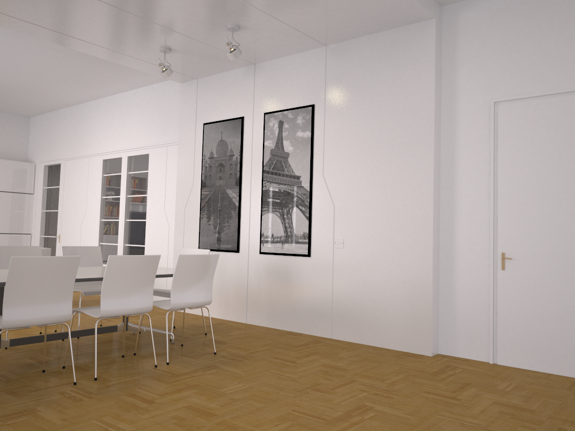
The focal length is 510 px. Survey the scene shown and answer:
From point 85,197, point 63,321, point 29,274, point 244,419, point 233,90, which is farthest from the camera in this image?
point 85,197

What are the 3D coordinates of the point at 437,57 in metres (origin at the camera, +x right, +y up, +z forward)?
(1.50, 1.58, 5.09)

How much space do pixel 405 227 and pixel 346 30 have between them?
7.17ft

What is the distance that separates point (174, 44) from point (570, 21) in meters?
4.12

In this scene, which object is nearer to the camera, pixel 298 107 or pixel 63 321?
pixel 63 321

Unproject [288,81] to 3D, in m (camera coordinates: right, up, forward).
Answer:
(0.01, 1.65, 6.23)

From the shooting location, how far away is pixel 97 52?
6324mm

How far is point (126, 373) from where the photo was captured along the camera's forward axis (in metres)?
4.03

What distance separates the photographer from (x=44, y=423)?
2.95 m

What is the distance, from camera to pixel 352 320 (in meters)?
5.50

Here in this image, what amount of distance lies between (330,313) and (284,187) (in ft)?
5.21

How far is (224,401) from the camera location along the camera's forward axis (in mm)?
3419

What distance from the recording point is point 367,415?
3231 millimetres

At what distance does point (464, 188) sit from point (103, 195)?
21.2 feet

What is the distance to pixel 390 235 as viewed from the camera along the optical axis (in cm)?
526

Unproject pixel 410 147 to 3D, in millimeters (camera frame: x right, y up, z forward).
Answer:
(1245, 690, 5167)

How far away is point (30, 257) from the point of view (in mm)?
3379

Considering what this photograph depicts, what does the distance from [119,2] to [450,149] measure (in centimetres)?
354

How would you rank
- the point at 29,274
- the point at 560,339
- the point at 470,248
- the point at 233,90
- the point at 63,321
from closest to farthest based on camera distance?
the point at 29,274, the point at 63,321, the point at 560,339, the point at 470,248, the point at 233,90

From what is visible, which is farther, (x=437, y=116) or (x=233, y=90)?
(x=233, y=90)

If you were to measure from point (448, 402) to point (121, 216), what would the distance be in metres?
6.53

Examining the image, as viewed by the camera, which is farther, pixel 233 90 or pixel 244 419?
pixel 233 90

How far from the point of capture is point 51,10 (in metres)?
5.14
